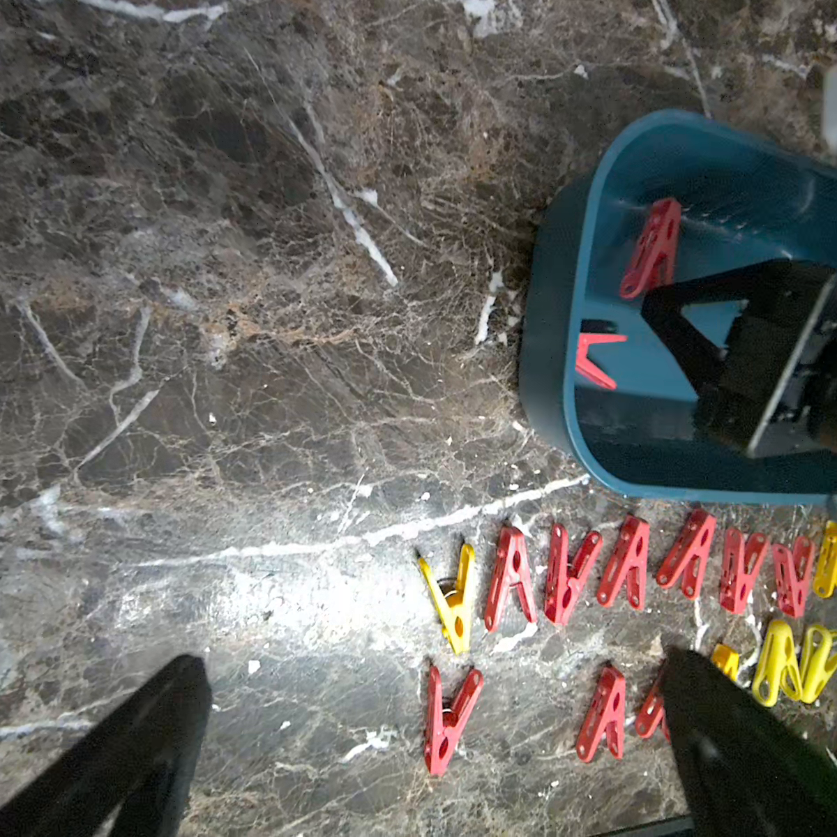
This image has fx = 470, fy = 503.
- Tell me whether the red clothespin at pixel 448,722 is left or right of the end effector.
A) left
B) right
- B
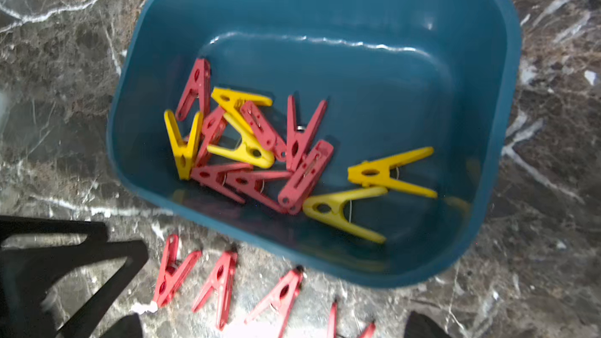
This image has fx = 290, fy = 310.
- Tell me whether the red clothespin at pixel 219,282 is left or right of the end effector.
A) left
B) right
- A
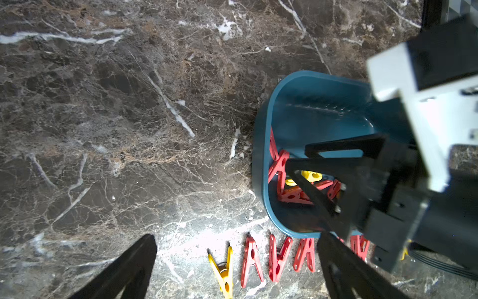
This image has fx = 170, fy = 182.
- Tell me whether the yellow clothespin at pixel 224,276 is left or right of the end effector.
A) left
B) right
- A
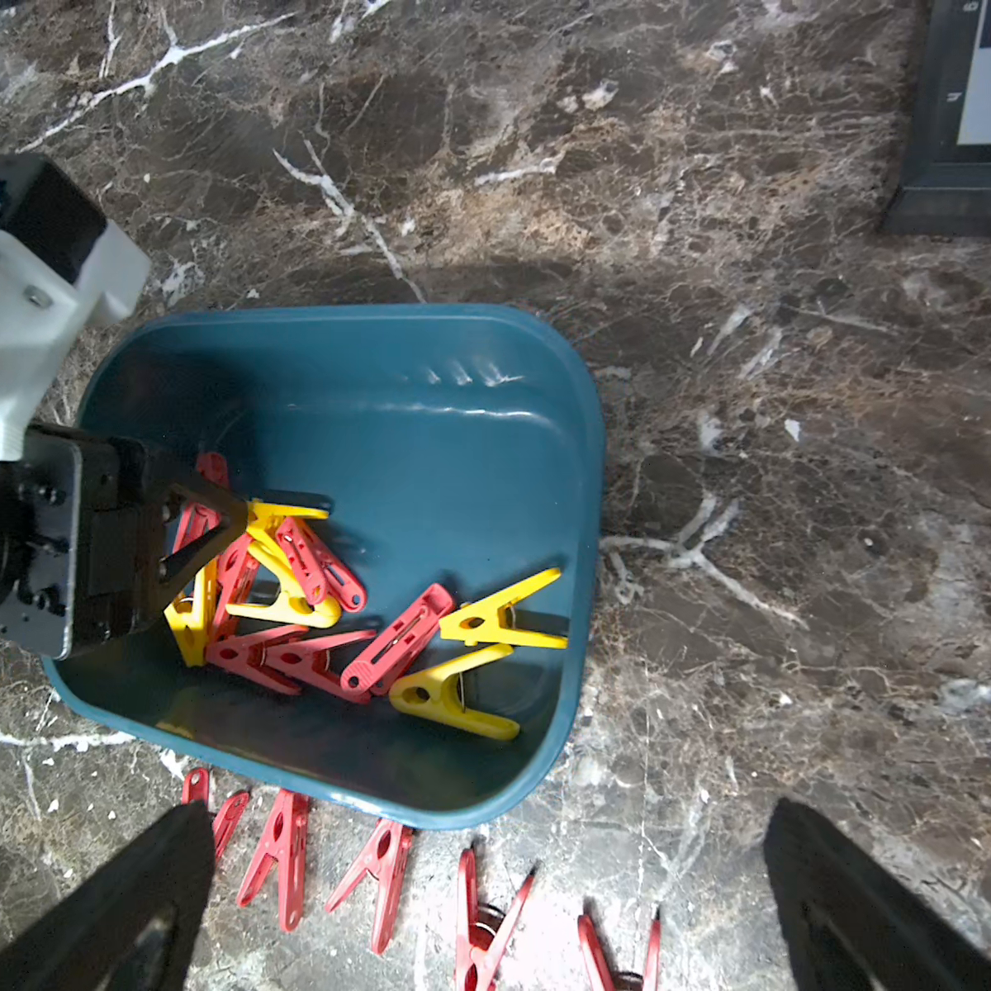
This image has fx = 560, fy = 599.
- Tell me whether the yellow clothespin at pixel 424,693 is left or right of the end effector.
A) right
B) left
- B
